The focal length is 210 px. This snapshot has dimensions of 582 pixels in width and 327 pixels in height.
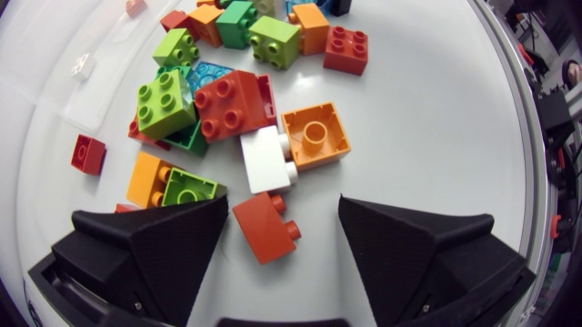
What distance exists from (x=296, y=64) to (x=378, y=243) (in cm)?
13.5

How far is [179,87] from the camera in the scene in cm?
10.2

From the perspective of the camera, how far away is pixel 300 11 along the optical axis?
0.130m

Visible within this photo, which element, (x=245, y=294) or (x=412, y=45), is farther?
(x=412, y=45)

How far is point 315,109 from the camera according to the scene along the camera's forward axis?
4.57 inches

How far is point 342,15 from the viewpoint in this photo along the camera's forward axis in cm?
16.9

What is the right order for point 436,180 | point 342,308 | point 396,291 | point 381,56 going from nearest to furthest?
point 396,291 → point 342,308 → point 436,180 → point 381,56

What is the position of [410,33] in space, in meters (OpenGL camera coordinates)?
(0.136, 0.122, -0.162)

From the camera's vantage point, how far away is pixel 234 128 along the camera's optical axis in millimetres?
96

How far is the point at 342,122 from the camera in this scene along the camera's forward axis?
136 millimetres

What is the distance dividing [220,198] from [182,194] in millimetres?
26

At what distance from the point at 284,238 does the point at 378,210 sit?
44 mm

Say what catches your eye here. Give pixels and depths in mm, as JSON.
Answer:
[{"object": "red-orange brick", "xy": [265, 227], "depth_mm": 90}, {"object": "lime brick", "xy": [189, 189], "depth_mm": 114}]

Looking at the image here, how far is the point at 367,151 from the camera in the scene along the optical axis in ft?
0.423

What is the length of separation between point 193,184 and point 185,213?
0.173 ft

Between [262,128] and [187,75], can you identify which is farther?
[187,75]

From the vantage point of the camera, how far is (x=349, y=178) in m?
0.125

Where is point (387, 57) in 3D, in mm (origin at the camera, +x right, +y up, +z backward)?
(93, 80, -152)
